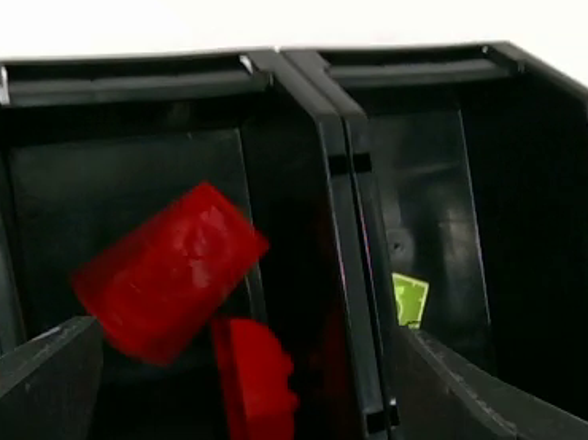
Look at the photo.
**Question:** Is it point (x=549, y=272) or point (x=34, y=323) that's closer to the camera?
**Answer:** The closer one is point (x=34, y=323).

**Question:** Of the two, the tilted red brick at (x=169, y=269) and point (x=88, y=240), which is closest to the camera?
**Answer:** The tilted red brick at (x=169, y=269) is nearer the lens.

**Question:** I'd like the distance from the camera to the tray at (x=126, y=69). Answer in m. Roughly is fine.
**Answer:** The tray at (x=126, y=69) sits about 0.23 metres away.

